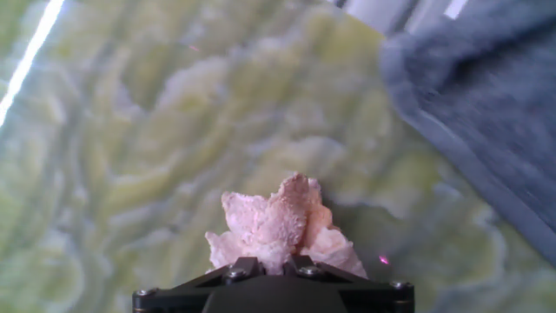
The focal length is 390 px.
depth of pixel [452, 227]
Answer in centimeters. Around 26.5 cm.
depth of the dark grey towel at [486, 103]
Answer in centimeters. Around 24.5 cm.
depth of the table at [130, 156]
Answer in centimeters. Around 27.5 cm.
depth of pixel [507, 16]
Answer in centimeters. Around 23.4 cm.
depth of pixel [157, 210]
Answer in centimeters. Around 27.9 cm.
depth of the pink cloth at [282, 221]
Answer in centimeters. Around 19.0 cm.
